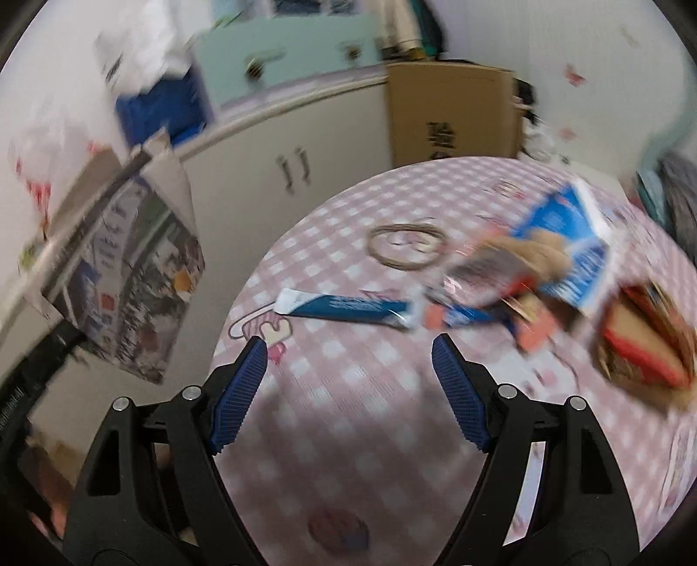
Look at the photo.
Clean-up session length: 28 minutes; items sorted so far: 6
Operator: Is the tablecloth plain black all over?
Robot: No, it's checked and light-coloured.
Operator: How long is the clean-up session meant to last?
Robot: 28 minutes
Operator: Is the surface at x=228, y=325 nearer the camera than the surface at x=306, y=235 is? Answer in JSON.
Robot: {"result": true}
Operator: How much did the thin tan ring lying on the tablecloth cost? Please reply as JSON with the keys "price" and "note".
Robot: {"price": null, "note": "The photo can't show what the ring cost."}
Operator: Of the table located at x=349, y=392 and the spot located at x=344, y=306, which one is farther from the camera? Answer in JSON.
Robot: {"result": "spot located at x=344, y=306"}
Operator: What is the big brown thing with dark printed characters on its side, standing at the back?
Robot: A cardboard box
